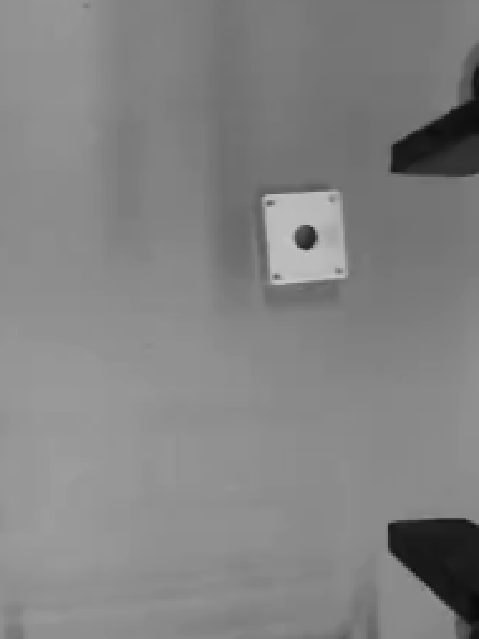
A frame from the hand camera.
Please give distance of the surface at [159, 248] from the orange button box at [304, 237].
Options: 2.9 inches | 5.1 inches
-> 5.1 inches
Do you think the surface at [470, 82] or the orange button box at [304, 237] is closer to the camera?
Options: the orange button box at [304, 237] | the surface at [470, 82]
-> the surface at [470, 82]
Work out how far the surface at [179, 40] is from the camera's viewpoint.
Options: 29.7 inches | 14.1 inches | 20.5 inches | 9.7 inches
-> 20.5 inches
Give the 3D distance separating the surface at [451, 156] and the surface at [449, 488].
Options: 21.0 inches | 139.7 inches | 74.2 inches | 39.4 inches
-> 21.0 inches
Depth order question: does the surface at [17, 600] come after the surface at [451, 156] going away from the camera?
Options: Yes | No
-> Yes
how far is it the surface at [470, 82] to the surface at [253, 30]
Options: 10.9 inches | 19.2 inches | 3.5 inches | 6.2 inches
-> 19.2 inches
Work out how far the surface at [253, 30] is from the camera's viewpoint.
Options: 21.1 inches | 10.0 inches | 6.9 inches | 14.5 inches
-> 21.1 inches
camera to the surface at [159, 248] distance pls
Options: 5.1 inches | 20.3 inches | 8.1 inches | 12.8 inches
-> 20.3 inches
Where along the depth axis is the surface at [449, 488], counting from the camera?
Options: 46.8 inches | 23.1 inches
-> 23.1 inches
